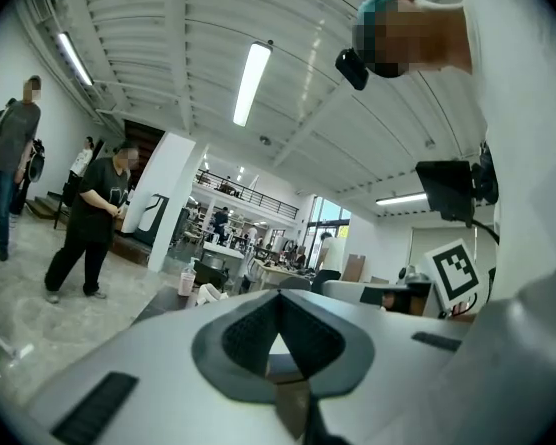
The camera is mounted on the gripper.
true distance the point at column 164, row 134 to the point at column 169, row 157: 1.7 feet
front-most of the point at column 164, row 134, the point at column 371, row 152: the point at column 371, row 152
range to the point at column 194, row 90: 5.3 feet
camera-to-point at column 169, row 157 distance: 8.4 feet
the point at column 263, row 163 camera depth: 9.8 feet
